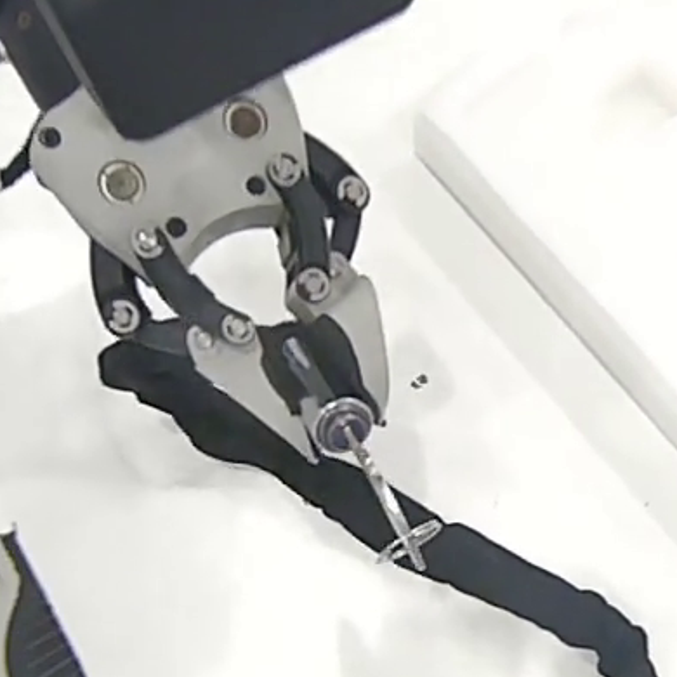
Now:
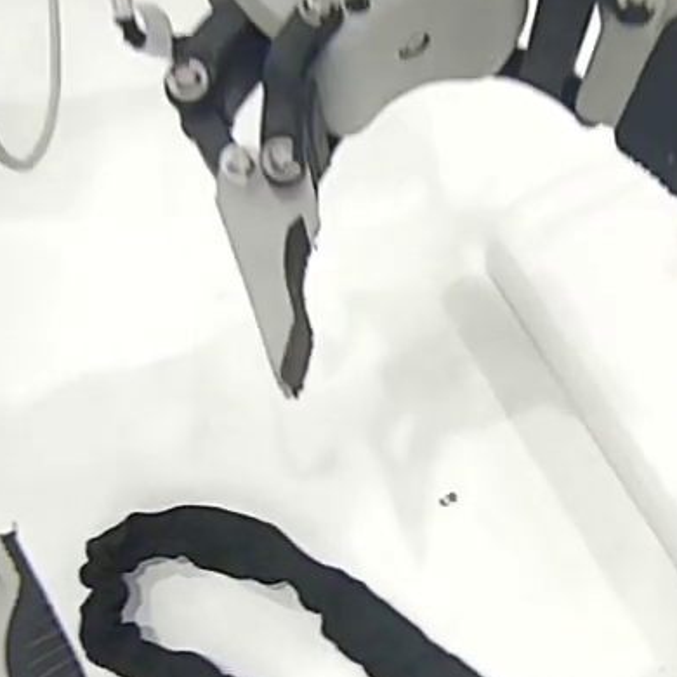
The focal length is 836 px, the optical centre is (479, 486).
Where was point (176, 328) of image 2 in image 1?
hidden
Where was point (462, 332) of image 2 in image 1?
[403, 220]
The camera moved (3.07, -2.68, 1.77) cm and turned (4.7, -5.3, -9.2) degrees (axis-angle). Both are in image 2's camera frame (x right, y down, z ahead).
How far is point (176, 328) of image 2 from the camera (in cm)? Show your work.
Match in image 1: hidden, so can't triangulate
Depth ≈ 45.5 cm
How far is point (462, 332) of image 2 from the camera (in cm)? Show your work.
Match in image 1: (403, 220)
Lens distortion: small
Without the rotation = (403, 220) rotated by (-4.7, 5.3, 9.2) degrees = (518, 292)
Parallax in x = 518 - 462 = 56 px
Pixels from centre = 518 - 479 = 39 px
Depth = (focal length · move right - pixels from centre · move ahead) / parallax = (836 · 3.07 - 39 · 1.77) / 56 = (2566.52 - 69.03) / 56 = 2497.49 / 56 = 44.6 cm
